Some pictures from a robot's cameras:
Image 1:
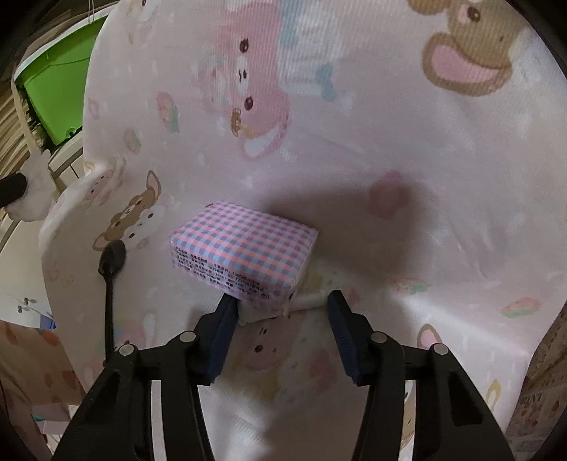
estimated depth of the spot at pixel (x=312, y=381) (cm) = 10.2
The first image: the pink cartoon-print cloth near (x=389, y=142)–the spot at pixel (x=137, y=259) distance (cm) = 17.9
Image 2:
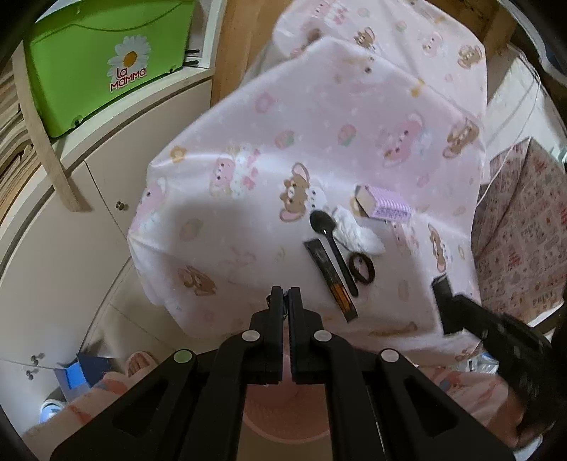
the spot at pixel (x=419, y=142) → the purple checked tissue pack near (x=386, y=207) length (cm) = 10.8
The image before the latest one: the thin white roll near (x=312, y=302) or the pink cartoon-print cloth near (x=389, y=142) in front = pink cartoon-print cloth
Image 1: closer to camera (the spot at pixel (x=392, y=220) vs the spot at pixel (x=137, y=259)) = spot at pixel (x=392, y=220)
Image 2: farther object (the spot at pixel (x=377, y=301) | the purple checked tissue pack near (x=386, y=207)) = purple checked tissue pack near (x=386, y=207)
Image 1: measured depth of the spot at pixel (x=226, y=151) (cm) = 11.9
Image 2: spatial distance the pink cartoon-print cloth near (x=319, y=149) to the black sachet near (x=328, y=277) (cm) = 16.9
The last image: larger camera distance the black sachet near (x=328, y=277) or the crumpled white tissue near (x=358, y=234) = crumpled white tissue
